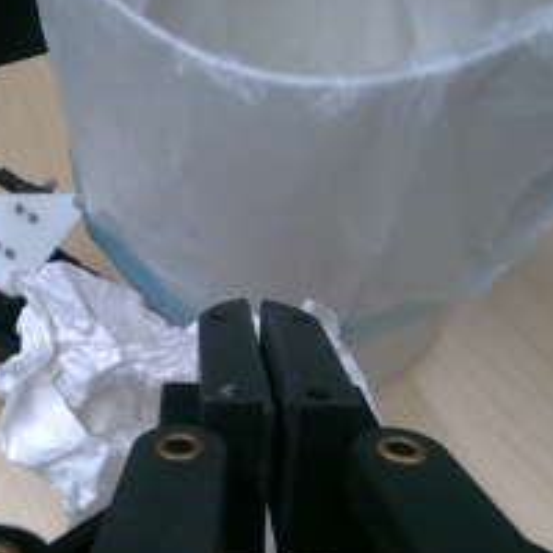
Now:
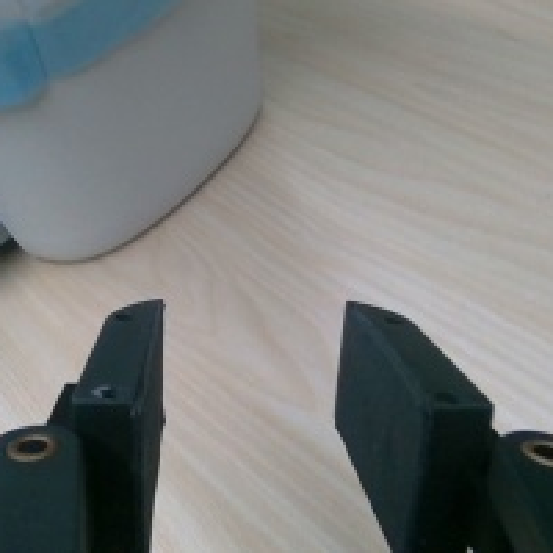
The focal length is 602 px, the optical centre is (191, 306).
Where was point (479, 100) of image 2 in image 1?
out of view
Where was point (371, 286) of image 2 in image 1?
hidden
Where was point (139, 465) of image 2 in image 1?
on the gripper
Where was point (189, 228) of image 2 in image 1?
hidden
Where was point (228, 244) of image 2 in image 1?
hidden
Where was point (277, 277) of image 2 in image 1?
hidden
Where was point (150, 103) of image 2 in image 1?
[376, 350]
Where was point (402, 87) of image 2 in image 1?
out of view
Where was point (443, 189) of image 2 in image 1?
out of view
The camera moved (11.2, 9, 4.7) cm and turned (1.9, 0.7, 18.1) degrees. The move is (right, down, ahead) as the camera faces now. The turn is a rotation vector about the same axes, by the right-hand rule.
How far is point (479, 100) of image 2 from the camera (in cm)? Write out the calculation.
Same point in image 1: out of view, so can't triangulate
Depth by eye ~ 31.8 cm
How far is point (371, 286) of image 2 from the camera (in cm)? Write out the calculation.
Same point in image 1: hidden, so can't triangulate
Depth by eye ~ 26.3 cm
